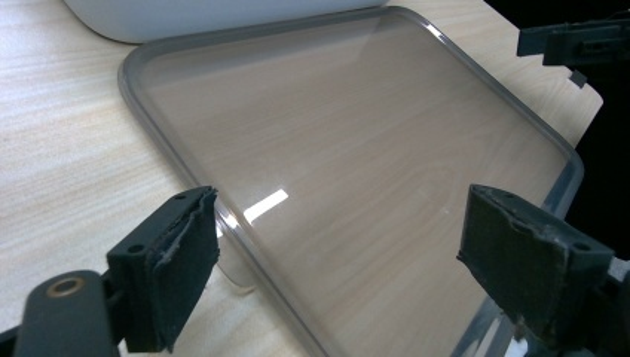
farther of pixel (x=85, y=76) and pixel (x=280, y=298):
pixel (x=85, y=76)
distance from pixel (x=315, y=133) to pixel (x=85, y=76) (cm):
12.4
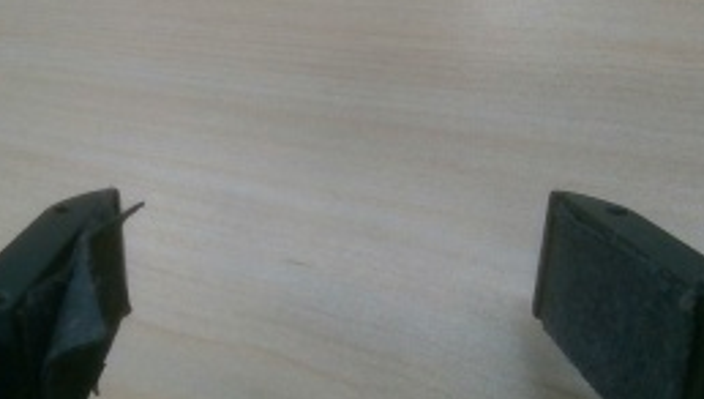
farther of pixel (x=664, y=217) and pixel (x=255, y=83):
pixel (x=255, y=83)
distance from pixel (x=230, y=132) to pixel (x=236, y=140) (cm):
0.4
